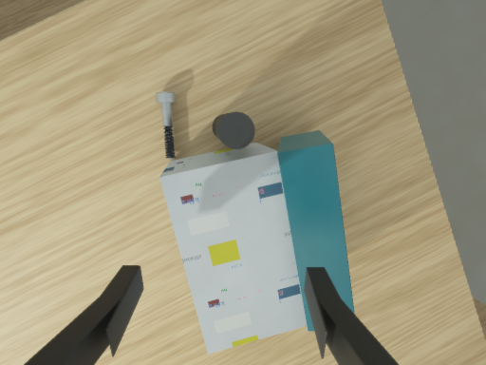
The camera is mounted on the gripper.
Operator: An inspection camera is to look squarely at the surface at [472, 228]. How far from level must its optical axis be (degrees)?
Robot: 0
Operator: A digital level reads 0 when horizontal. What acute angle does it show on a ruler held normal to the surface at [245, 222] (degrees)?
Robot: 90
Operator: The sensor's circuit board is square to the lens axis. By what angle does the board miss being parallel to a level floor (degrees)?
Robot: 15
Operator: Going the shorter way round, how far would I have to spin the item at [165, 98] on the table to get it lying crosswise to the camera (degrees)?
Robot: 89
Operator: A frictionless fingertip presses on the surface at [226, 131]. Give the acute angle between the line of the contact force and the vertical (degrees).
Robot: 0
